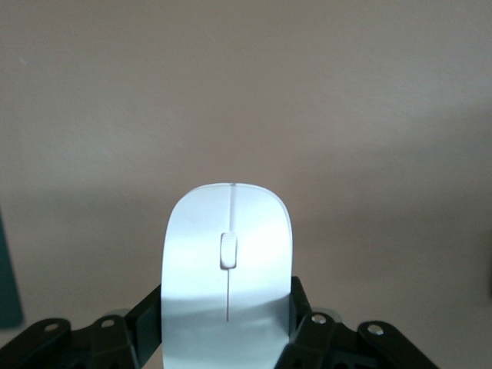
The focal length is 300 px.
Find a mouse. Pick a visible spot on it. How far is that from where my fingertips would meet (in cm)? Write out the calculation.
Where the fingertips would meet: at (229, 300), depth ≈ 16.4 cm
Mouse: at (227, 253), depth ≈ 12.1 cm
Ahead = object depth − fingertip depth = 12.1 − 16.4 = -4.3 cm
Right of the fingertips ≈ 0.2 cm
Down from the fingertips ≈ -3.6 cm
Total distance = √(ahead² + right² + down²) = √((-4.3)² + 0.2² + (-3.6)²) = 5.6 cm
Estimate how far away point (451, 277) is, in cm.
31.0
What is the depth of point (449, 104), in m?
0.291
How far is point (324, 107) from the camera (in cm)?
29.4
